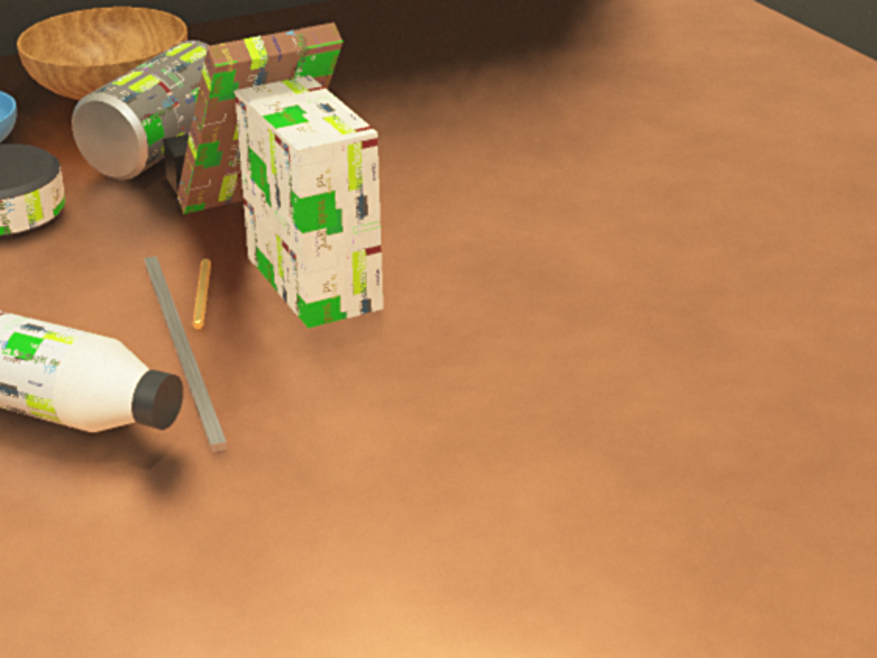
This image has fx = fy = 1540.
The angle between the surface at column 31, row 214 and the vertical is 0 deg.
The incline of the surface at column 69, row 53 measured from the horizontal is 44 deg.
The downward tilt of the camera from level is 31 deg.
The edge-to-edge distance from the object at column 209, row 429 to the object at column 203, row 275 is 0.6 cm.
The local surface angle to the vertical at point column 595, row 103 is 90 deg.
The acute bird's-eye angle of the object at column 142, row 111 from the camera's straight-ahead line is 27 deg.
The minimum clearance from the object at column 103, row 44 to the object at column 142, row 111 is 0.9 cm.
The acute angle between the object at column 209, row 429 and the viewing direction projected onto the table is 18 deg.
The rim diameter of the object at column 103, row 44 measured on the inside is 13.0 cm.
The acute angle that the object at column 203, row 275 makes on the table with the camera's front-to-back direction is 4 deg.
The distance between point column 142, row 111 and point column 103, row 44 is 23.8 cm.
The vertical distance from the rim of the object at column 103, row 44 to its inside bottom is 4.5 cm.
